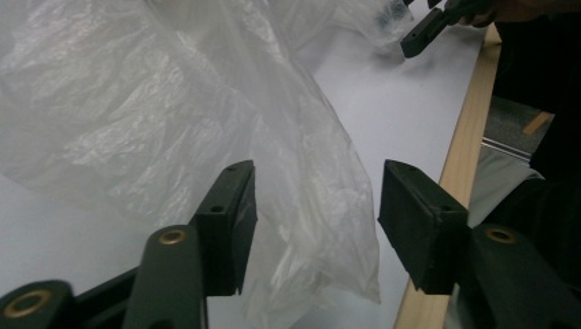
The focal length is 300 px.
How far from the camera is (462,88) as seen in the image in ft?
0.908

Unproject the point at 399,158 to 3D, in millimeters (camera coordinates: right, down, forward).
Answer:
(77, -5, 210)

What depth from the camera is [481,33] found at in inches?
14.33

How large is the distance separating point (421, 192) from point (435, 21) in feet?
0.800

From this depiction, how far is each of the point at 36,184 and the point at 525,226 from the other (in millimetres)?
362

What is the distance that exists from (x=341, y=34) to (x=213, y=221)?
30.6cm

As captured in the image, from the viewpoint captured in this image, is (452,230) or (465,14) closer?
(452,230)

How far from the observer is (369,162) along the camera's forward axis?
0.204 m

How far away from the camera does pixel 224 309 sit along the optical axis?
0.125m

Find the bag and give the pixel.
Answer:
(206, 124)

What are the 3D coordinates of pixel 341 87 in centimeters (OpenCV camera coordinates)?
(4.5, -6.8, 25.9)

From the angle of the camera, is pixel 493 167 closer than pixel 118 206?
No

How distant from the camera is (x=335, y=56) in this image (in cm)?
29.2

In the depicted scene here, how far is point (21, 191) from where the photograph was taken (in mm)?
163

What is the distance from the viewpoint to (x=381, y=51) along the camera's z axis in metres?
0.309

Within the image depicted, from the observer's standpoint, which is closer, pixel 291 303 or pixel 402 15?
pixel 291 303

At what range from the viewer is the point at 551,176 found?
431mm

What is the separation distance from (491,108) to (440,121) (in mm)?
1451
